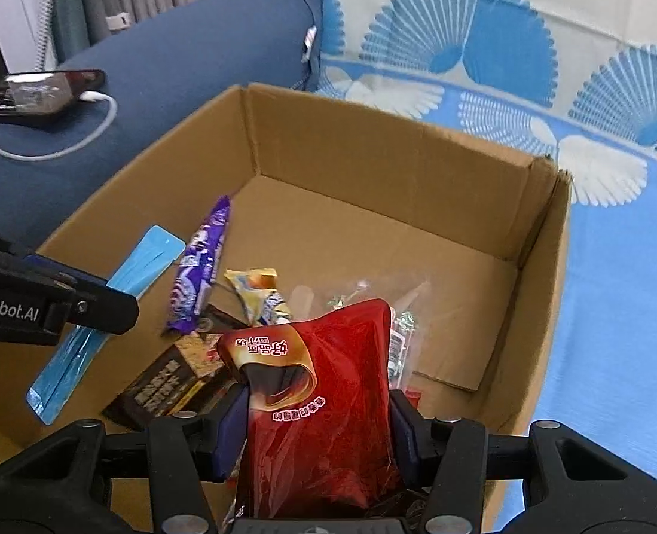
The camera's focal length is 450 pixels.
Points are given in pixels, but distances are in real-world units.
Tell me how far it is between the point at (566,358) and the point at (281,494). 29.4 centimeters
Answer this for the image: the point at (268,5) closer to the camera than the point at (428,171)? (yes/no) no
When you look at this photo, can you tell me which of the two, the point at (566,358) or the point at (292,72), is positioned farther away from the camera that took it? the point at (292,72)
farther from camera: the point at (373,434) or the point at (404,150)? the point at (404,150)
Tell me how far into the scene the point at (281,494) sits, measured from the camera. 11.8 centimeters
